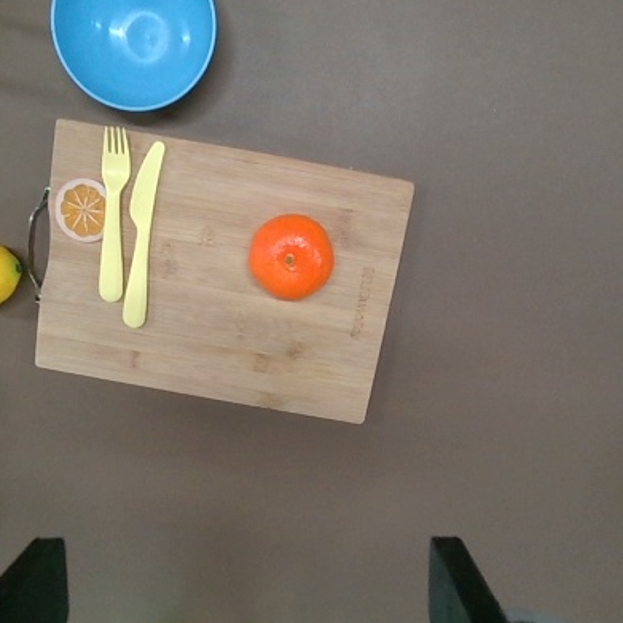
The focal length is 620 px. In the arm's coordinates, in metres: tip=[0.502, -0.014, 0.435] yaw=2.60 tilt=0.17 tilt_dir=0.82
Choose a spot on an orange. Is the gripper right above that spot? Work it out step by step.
Orange: pixel (292, 250)
Where the gripper would land: (291, 280)
Gap right in the image ≈ 0.001 m
Gap up in the image ≈ 0.025 m
Image right, in the arm's axes = (cos(yaw), sin(yaw)) = (cos(2.60), sin(2.60)) = (-0.857, 0.516)
Image up, in the arm's axes = (-sin(yaw), cos(yaw)) = (-0.516, -0.857)
Move = gap right × image right + gap up × image up = 0.001 × (-0.857, 0.516) + 0.025 × (-0.516, -0.857) = (-0.014, -0.021) m
Goal = tip + move = (0.502, -0.014) + (-0.014, -0.021) = (0.488, -0.035) m
Distance to move = √((-0.014)² + (-0.021)²) = 0.025 m
Lined up (within 0.02 m)? 0.025 ≥ 0.02, so no
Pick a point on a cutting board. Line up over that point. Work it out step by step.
Cutting board: pixel (217, 338)
Where the gripper would land: (291, 280)
Gap right in the image ≈ -0.074 m
Gap up in the image ≈ -0.065 m
Image right, in the arm's axes = (cos(yaw), sin(yaw)) = (cos(2.60), sin(2.60)) = (-0.857, 0.516)
Image up, in the arm's axes = (-sin(yaw), cos(yaw)) = (-0.516, -0.857)
Move = gap right × image right + gap up × image up = -0.074 × (-0.857, 0.516) + (-0.065) × (-0.516, -0.857) = (0.097, 0.018) m
Goal = tip + move = (0.502, -0.014) + (0.097, 0.018) = (0.599, 0.004) m
Distance to move = √(0.097² + 0.018²) = 0.099 m
Lined up before the move (within 0.02 m)? 0.099 ≥ 0.02, so no
